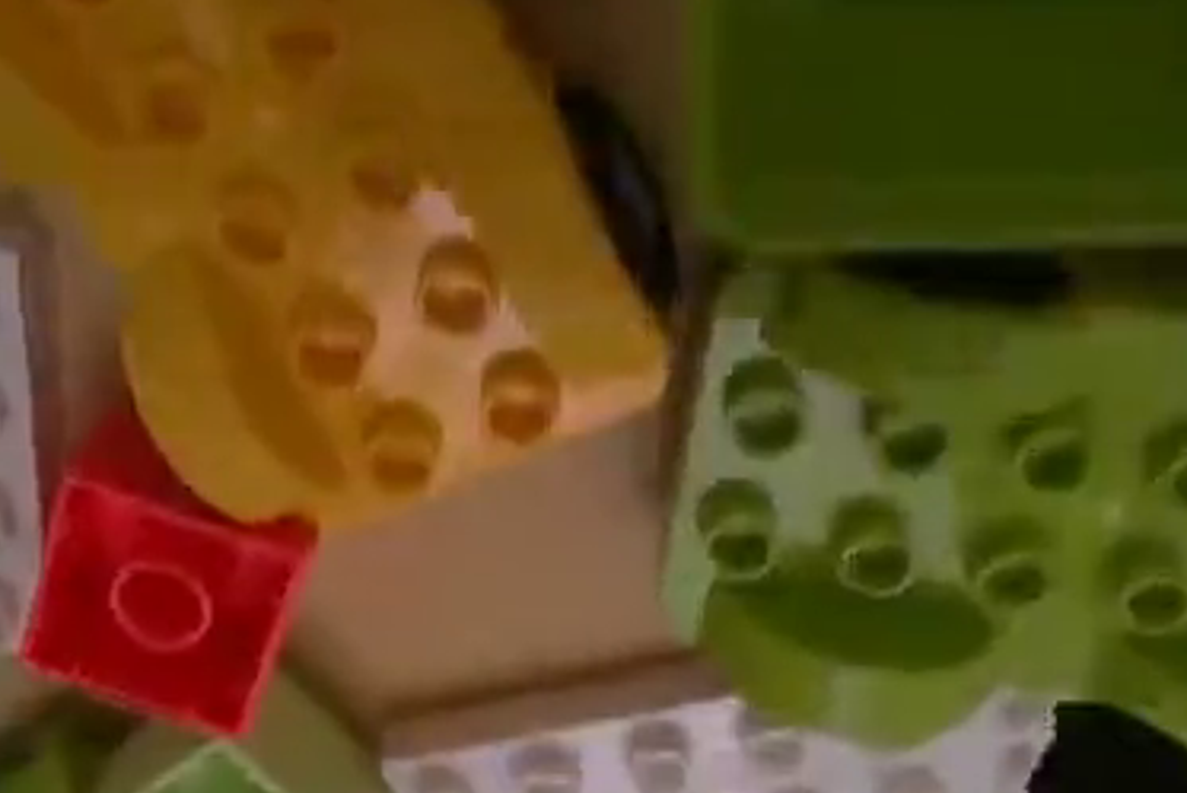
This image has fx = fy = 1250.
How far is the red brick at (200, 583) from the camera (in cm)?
15.5
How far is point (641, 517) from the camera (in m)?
0.170
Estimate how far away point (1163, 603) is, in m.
0.144
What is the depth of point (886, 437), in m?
0.139
